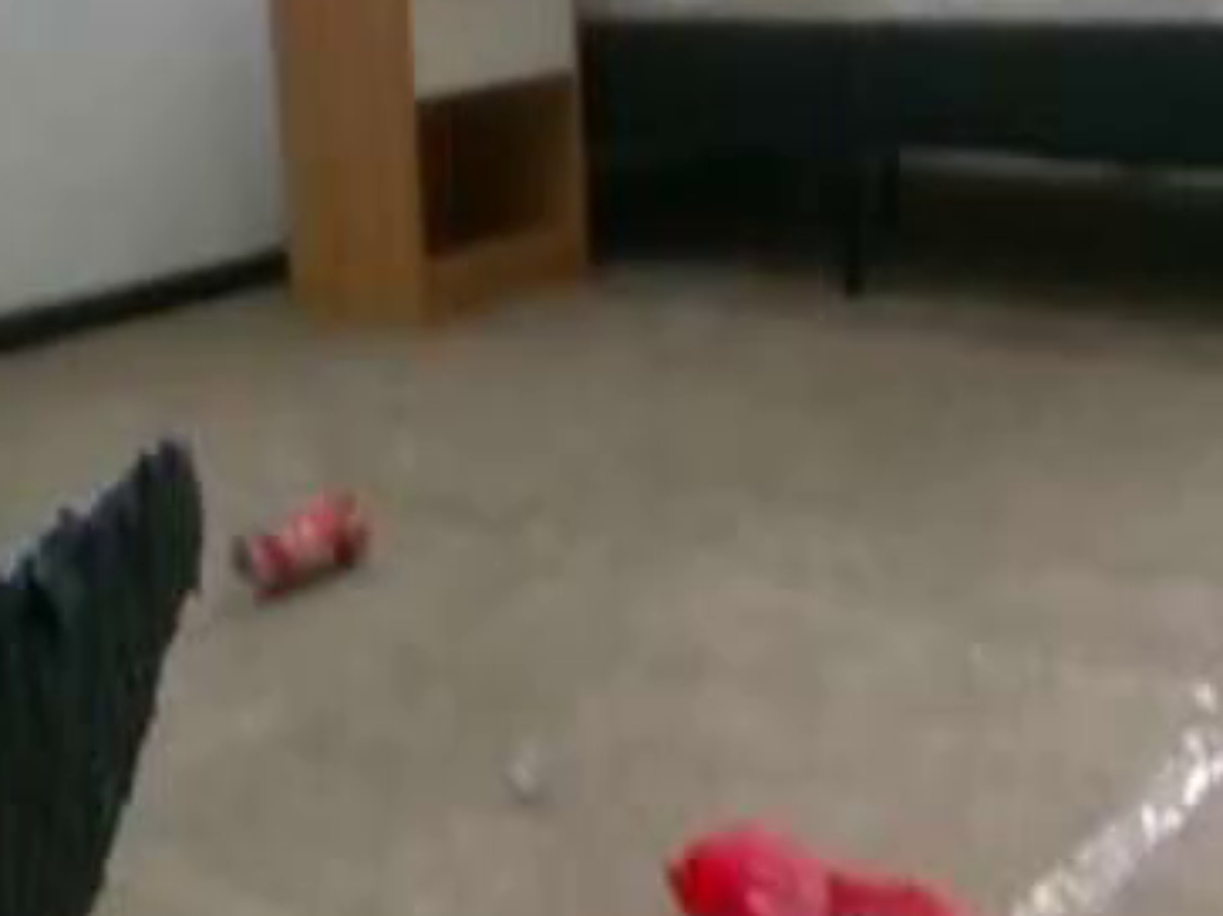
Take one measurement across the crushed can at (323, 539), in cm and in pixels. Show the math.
Real size ≈ 12.8 cm
Opposite edges: (249, 582), (366, 515)
Apparent size = √((366 - 249)² + (582 - 515)²) = 135 px
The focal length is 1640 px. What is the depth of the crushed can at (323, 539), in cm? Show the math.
Depth = focal length · real size / apparent size = 1640 · 12.8 / 135 = 155.5 cm
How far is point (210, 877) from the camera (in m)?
1.120
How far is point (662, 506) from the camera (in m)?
1.772
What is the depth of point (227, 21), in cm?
281.7
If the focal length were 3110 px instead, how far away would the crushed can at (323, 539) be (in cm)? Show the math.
Depth = focal length · real size / apparent size = 3110 · 12.8 / 135 = 294.9 cm
